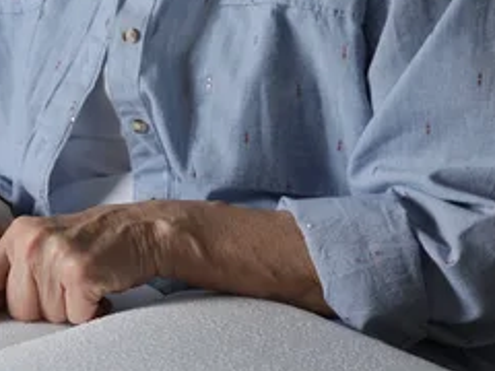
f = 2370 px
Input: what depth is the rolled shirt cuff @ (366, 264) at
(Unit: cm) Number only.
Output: 139.2
